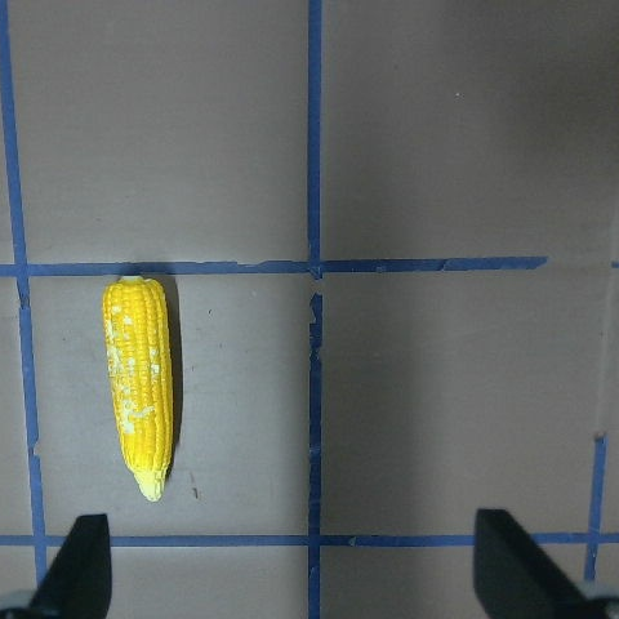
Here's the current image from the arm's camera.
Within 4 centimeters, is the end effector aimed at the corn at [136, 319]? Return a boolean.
false
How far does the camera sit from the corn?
Roughly 43.8 centimeters.
